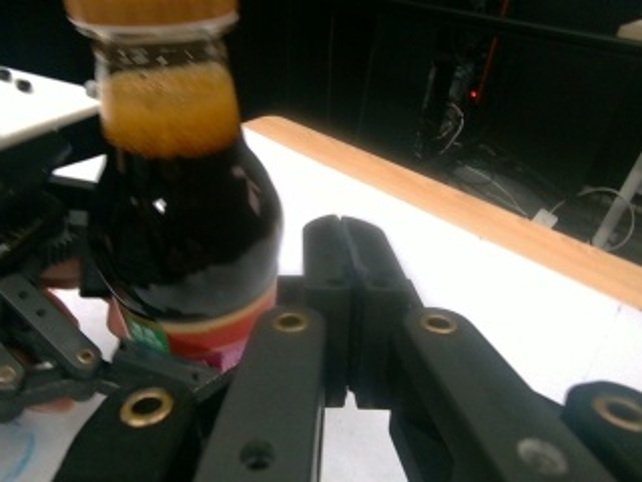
From this vantage point, how far off is the bottle at (181,231) in m? Answer: approximately 0.125 metres
Camera-to-spot at (183,342) range in m? Answer: approximately 0.143 metres
How far is the spot at (293,147) from where the picture was taken in m? Answer: approximately 0.581 metres
Camera-to-spot at (440,213) range in m? Answer: approximately 0.473 metres
Compare the depth of the spot at (632,89) and the spot at (153,111). Which is farther? Answer: the spot at (632,89)
I want to know how far the spot at (183,225) is from the camera. Report lengths in m. Answer: approximately 0.125 metres
